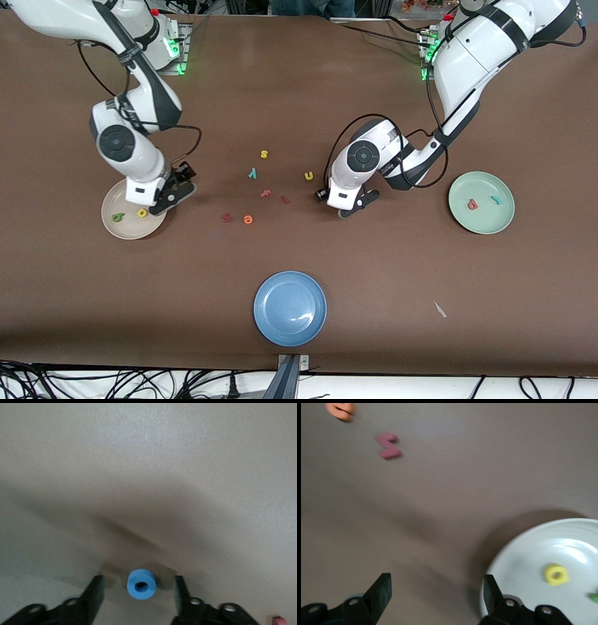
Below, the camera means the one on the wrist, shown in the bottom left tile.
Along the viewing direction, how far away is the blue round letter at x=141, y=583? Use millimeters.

Depth: 152mm.

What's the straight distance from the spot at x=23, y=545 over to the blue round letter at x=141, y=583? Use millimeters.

That's roughly 100mm.

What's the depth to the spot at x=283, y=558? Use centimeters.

About 15.1cm.

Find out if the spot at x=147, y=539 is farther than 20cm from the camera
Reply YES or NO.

NO

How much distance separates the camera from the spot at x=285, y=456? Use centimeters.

Around 12.8cm.

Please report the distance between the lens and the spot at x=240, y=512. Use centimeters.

13.9cm, roughly.

